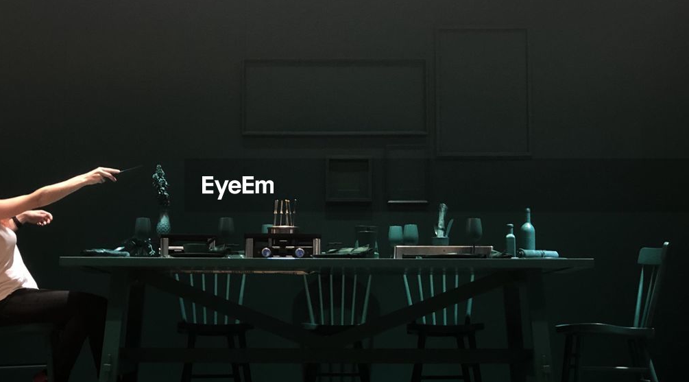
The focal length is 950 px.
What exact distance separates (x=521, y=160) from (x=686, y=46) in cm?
118

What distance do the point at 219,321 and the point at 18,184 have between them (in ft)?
4.58

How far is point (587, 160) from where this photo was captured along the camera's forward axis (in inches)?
216

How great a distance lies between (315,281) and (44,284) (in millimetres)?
1553

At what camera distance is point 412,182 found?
5467 millimetres

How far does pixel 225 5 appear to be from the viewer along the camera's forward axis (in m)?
5.55

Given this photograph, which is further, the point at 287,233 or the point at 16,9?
the point at 16,9

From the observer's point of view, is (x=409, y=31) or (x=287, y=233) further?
(x=409, y=31)

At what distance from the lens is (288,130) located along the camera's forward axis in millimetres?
5487

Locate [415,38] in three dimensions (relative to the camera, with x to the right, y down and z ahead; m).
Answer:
(0.41, -0.90, 5.56)

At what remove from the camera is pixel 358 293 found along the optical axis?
17.9ft

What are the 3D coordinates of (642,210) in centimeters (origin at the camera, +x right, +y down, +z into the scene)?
(171, 11, 548)

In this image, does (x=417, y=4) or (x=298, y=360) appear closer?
(x=298, y=360)

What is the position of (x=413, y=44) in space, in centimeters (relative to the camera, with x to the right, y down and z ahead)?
(40, -86, 555)

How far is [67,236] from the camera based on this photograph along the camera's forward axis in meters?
5.40

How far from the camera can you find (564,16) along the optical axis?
5.59 meters

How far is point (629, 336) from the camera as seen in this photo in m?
4.54

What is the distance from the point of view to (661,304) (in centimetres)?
542

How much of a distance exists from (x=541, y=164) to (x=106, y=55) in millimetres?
2612

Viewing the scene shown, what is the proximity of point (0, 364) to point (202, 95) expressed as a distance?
1.91 metres

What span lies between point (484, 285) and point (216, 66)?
215cm
